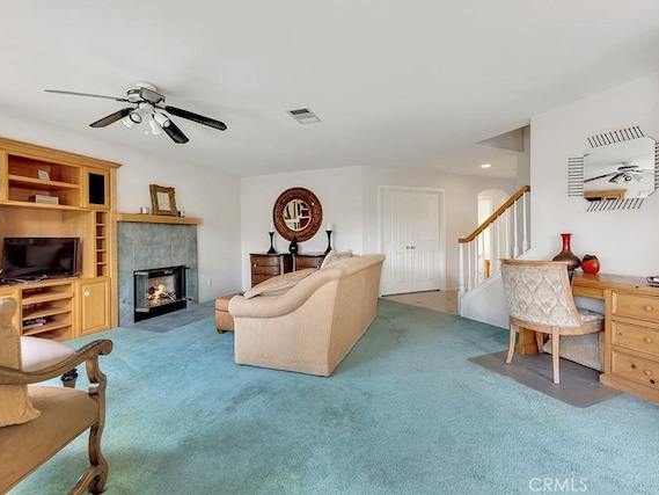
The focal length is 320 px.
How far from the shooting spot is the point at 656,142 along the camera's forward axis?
2.64 meters

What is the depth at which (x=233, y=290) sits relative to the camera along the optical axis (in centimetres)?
645

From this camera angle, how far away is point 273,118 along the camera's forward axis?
11.2 ft

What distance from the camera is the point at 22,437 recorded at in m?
1.05

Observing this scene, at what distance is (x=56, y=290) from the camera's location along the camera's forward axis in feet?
12.1

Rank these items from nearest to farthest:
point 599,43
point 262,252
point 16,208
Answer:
point 599,43, point 16,208, point 262,252

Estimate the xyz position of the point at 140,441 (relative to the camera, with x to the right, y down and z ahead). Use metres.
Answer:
(-1.06, 1.08, 1.75)

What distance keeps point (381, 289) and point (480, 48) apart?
4.33 metres

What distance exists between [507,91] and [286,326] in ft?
9.12

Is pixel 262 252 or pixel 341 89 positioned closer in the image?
pixel 341 89

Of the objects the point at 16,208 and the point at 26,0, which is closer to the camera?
the point at 26,0

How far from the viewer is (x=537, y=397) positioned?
90.3 inches

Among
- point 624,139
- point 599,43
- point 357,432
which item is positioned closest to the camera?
point 357,432

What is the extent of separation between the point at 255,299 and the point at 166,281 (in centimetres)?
294

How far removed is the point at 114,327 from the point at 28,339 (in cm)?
237

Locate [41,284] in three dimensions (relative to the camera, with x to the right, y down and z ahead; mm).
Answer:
(-3144, 404, 3356)

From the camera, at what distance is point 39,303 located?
357cm

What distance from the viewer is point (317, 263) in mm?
5660

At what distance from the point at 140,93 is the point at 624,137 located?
4010 mm

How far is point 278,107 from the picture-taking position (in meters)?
3.11

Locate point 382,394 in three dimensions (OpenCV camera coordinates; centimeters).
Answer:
(37, 104, 230)

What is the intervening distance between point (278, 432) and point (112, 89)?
2925mm

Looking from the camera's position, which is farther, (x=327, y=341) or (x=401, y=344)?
(x=401, y=344)
